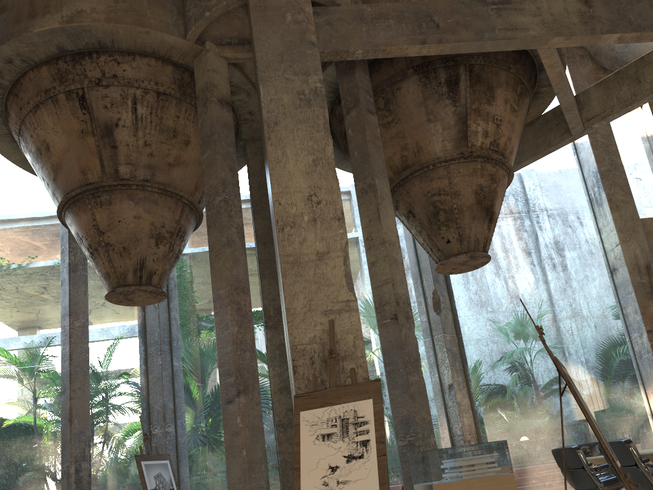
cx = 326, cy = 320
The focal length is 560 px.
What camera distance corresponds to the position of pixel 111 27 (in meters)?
6.65

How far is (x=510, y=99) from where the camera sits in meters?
7.90

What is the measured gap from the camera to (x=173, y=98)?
7.39m

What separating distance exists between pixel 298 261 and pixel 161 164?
3563 millimetres

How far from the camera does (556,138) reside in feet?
30.6

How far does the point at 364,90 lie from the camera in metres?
7.20

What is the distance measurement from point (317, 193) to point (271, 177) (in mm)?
446

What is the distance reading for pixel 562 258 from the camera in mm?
50835

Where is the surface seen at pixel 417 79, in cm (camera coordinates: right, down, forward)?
(123, -327, 760)

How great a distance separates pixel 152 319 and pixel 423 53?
6.50 m

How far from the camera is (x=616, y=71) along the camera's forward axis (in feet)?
28.5

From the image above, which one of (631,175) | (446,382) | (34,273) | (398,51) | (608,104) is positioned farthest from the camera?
(631,175)

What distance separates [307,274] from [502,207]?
169ft

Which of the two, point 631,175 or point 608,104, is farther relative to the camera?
point 631,175

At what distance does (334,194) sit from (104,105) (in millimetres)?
3826

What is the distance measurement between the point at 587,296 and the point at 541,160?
80.1 feet

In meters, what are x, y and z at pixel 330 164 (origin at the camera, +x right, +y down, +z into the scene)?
(0.04, -1.44, 5.17)

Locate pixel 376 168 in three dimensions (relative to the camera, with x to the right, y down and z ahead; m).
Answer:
(0.61, -1.86, 6.86)

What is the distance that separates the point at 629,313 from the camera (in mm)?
10978

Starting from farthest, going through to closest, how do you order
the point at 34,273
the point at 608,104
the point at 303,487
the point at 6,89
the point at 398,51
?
1. the point at 34,273
2. the point at 608,104
3. the point at 6,89
4. the point at 398,51
5. the point at 303,487

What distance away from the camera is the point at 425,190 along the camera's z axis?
7950 mm

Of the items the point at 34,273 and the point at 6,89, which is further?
the point at 34,273

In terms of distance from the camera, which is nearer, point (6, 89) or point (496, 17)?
point (496, 17)
